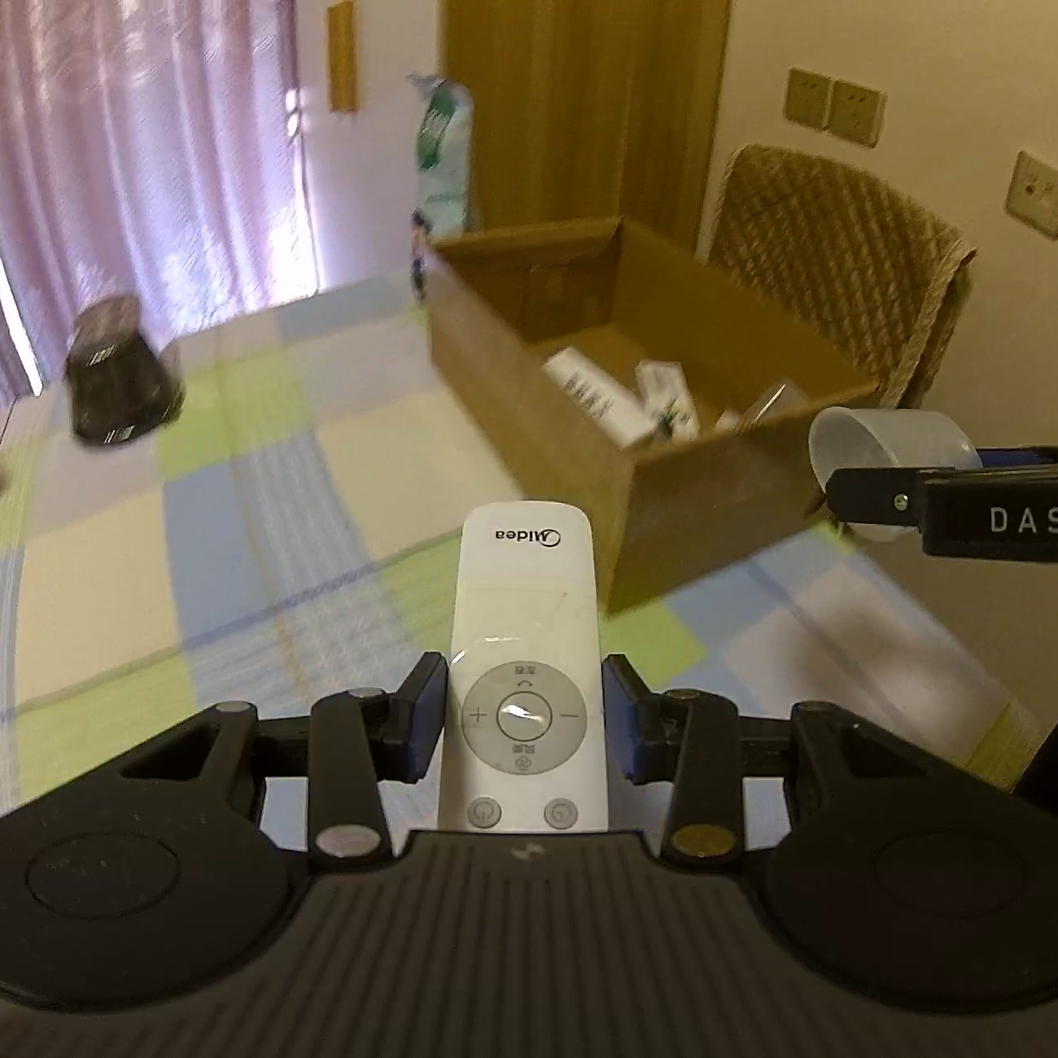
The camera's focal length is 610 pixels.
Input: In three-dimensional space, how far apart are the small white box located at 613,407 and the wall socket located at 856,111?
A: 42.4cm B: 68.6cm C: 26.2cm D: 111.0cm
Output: B
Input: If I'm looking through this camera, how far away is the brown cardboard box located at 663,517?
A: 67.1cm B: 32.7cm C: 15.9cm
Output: B
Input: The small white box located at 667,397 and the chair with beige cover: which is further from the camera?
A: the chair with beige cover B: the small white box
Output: A
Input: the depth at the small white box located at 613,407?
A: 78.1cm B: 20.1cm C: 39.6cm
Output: C
